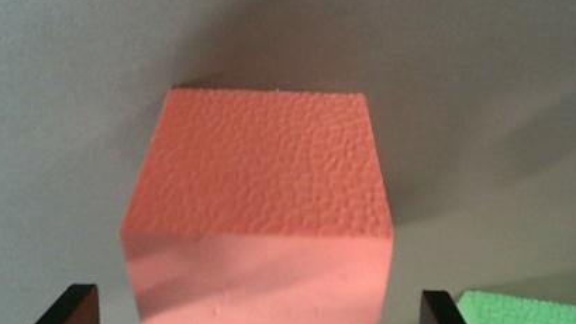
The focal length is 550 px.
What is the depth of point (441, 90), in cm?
16.6
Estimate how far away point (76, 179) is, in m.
0.19
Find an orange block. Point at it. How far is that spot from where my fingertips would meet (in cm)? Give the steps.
Where the fingertips would meet: pixel (260, 316), depth ≈ 16.4 cm
Orange block: pixel (257, 230), depth ≈ 11.9 cm
Ahead = object depth − fingertip depth = 11.9 − 16.4 = -4.5 cm
Right of the fingertips ≈ 0.2 cm
Down from the fingertips ≈ -3.6 cm
Total distance = √(ahead² + right² + down²) = √((-4.5)² + 0.2² + (-3.6)²) = 5.8 cm
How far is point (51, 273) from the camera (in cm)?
21.2
